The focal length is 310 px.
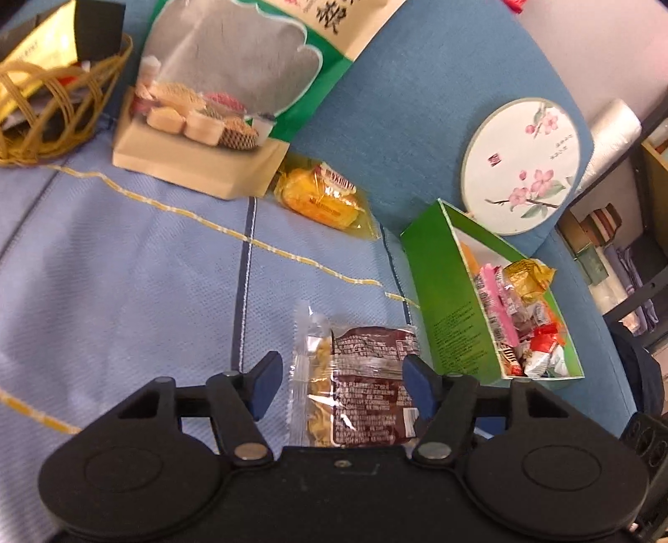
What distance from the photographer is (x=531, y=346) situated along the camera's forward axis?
0.279 m

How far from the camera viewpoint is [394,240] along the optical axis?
1.181 feet

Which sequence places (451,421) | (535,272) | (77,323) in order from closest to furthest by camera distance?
(451,421), (77,323), (535,272)

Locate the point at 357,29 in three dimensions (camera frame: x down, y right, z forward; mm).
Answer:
(-201, 11, 182)

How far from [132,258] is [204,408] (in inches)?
4.70

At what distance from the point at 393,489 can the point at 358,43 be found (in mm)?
273

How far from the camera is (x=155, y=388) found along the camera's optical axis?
80 mm

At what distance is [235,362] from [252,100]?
175 mm

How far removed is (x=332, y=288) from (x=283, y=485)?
0.199m

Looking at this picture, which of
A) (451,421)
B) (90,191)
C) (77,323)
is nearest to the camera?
(451,421)

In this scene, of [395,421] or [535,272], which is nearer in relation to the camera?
[395,421]

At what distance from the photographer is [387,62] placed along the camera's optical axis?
9.27 inches

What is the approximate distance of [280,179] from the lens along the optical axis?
25.9 centimetres

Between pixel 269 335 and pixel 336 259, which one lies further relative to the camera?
pixel 336 259

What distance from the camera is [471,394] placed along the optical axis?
8.5cm

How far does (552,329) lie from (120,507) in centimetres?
35.2

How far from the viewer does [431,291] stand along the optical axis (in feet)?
0.990

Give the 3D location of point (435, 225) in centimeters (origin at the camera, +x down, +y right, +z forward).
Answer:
(-6.5, 9.8, 31.8)

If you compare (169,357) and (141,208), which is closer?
(169,357)

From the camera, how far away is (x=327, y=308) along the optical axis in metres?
0.231

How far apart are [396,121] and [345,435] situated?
0.914ft

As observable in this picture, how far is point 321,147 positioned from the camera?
0.928 ft

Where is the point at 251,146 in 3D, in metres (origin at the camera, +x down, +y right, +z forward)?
(-0.105, -0.069, 0.211)
